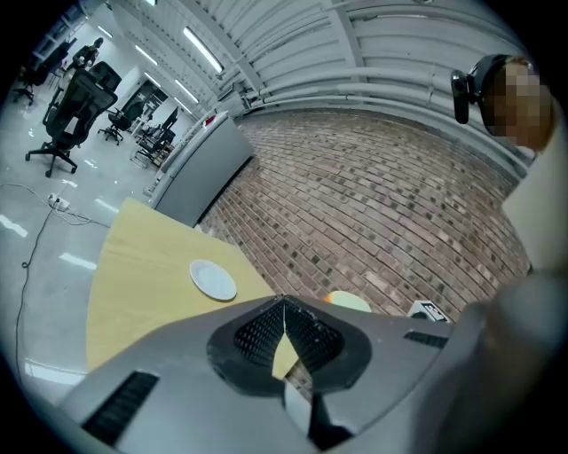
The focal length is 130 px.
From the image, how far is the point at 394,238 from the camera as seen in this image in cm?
60.4

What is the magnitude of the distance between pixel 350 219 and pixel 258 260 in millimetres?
680

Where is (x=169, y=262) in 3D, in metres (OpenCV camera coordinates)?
(-0.306, 0.094, 0.289)

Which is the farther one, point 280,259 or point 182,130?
point 182,130

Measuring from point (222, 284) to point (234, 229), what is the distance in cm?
88.8

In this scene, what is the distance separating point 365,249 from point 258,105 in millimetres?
3158

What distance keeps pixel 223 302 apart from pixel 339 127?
165.2 cm

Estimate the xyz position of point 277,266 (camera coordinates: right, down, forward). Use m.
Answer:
(-0.041, 0.262, 0.867)

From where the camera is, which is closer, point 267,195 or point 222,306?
point 222,306

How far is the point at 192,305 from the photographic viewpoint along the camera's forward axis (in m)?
0.242

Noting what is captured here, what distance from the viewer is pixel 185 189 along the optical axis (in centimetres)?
124.3

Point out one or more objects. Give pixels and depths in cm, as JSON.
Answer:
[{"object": "plate", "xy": [212, 280], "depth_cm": 36.2}]

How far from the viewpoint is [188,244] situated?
43.5 cm

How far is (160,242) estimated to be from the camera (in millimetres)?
315

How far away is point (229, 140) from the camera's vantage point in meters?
1.266

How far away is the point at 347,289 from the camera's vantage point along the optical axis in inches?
24.78

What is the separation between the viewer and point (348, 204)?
80.0 cm

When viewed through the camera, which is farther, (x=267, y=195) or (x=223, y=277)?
(x=267, y=195)
